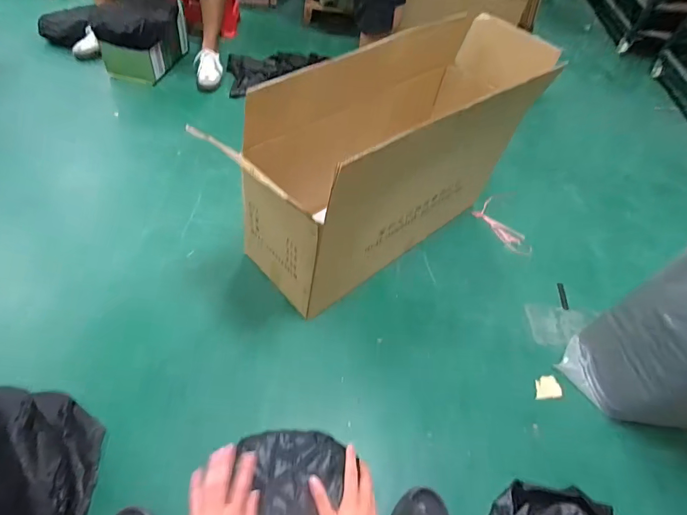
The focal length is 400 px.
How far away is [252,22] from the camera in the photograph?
2124mm

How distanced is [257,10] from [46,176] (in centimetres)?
154.4

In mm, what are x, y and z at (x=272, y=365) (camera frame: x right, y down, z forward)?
(-181, 271, 976)

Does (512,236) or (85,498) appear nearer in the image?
(85,498)

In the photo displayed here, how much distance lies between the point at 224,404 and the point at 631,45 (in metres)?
2.719

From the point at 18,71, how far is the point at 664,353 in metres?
2.402

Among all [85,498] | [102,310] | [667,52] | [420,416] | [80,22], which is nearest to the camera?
[85,498]

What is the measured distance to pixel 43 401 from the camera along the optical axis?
0.797 metres

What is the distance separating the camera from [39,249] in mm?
1160

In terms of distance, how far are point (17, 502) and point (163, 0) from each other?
5.723 ft

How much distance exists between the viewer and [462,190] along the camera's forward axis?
1272 millimetres

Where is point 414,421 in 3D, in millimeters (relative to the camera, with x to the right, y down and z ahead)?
(164, 389, 951)

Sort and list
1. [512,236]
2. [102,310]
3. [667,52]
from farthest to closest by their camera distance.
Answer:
1. [667,52]
2. [512,236]
3. [102,310]

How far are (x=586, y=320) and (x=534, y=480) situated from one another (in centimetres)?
49.1

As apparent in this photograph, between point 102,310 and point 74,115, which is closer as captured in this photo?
point 102,310

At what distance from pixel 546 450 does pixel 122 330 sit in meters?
1.118

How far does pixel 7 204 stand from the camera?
3.965 feet

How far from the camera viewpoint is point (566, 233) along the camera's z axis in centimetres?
134.9

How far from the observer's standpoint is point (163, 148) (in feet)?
4.662

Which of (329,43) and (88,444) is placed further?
(329,43)

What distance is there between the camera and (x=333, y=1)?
2.090 meters

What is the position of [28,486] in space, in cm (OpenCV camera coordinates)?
(-54.2, 39.4, 62.7)

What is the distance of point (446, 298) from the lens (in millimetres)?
1205
